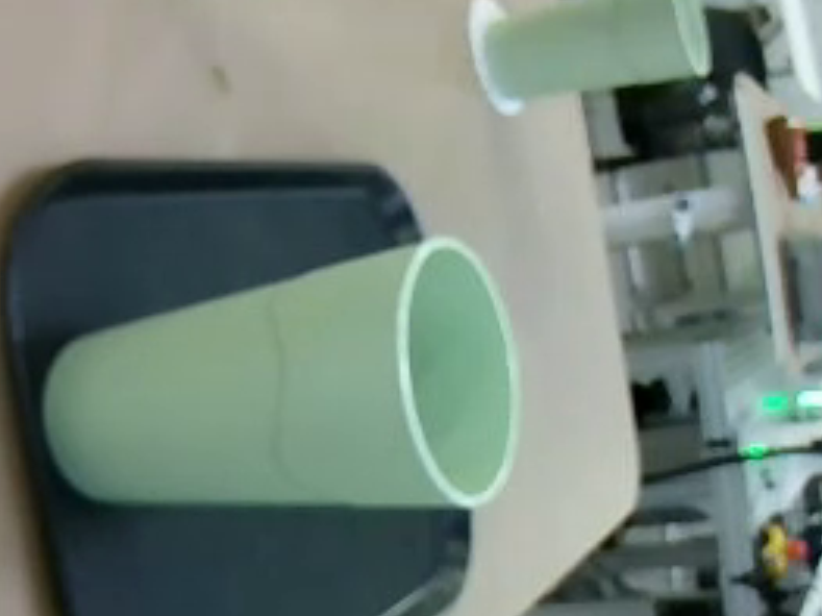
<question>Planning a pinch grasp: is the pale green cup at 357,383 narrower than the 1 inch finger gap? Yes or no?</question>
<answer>no</answer>
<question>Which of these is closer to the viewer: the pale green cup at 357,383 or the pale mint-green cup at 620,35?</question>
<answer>the pale green cup</answer>
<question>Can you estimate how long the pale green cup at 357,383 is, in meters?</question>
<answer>Estimated 0.174 meters.</answer>
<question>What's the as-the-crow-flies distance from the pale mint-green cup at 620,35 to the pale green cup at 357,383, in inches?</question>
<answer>About 21.1 inches apart.</answer>
